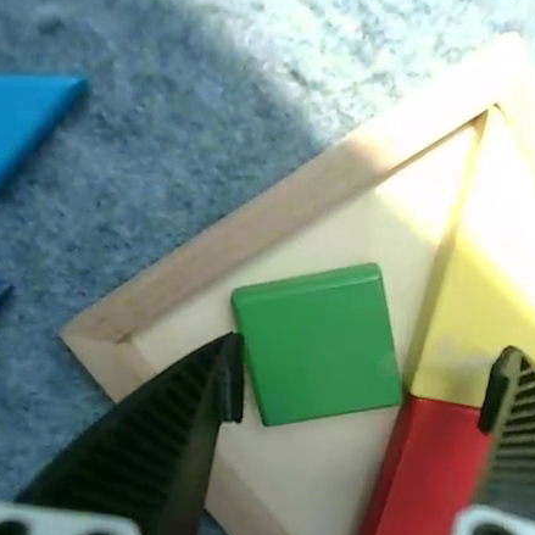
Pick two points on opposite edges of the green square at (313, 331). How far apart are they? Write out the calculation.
Actual size ≈ 3.6 cm
Endpoints: (304, 275), (329, 416)
Apparent size = √((329 − 304)² + (416 − 275)²) = 143 px
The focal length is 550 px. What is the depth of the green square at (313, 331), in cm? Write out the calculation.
Depth = focal length × actual size ÷ apparent size = 550 × 3.6 ÷ 143 = 13.8 cm
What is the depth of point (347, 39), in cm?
12.0
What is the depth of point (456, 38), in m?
0.119
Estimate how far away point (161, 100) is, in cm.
12.4
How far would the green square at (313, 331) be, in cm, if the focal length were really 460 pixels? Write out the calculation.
Depth = focal length × actual size ÷ apparent size = 460 × 3.6 ÷ 143 = 11.6 cm
